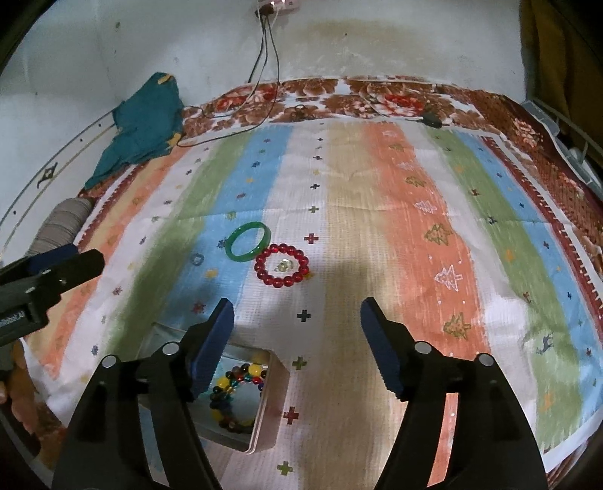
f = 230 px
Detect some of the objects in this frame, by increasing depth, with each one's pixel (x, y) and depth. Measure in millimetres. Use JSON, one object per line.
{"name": "multicolored bead bracelet", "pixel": [221, 397], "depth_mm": 198}
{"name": "red bead bracelet", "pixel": [277, 282], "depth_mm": 290}
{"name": "green bangle", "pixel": [264, 242], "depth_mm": 336}
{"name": "teal cloth", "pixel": [145, 122], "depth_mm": 693}

